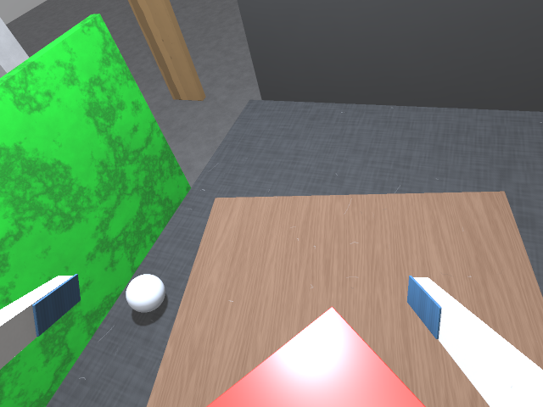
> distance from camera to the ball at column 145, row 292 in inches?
approximately 14.4 inches
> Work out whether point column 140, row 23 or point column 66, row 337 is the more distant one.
point column 140, row 23
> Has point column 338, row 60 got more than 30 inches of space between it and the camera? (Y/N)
N
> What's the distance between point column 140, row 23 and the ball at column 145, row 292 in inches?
approximately 73.4 inches
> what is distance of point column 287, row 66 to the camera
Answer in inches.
approximately 24.8 inches
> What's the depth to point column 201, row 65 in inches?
approximately 94.7 inches
